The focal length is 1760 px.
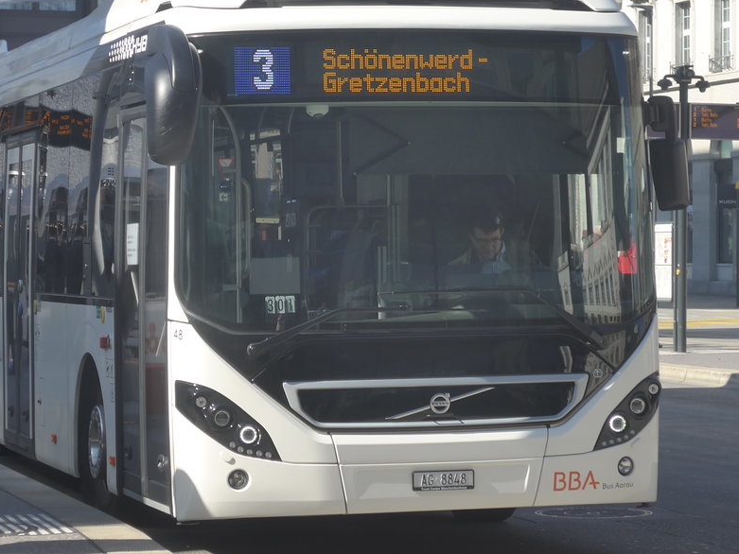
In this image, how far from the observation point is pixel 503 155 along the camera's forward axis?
8471 millimetres

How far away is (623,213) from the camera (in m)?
8.64

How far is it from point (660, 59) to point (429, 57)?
164 feet

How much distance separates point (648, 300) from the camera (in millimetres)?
8713

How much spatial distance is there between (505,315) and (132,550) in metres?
2.08

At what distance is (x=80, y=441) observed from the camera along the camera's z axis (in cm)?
1042

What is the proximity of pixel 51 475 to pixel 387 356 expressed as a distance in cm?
571

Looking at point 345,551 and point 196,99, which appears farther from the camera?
point 345,551

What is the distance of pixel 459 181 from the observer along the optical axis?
8.39 meters

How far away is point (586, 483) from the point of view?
8481 millimetres

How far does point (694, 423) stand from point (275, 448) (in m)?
9.83

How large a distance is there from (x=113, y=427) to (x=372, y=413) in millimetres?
1880

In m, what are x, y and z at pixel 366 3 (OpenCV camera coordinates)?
(-0.01, -1.35, 8.63)

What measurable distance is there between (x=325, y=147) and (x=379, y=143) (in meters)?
0.26

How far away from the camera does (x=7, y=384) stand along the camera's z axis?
1263 centimetres

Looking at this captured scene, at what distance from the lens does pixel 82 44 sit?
10712 millimetres

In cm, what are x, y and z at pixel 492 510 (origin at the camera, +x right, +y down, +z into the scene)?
(72, 136, 1030)

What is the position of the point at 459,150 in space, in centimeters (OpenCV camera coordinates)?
(43, -61, 844)

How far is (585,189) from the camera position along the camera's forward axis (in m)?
8.56
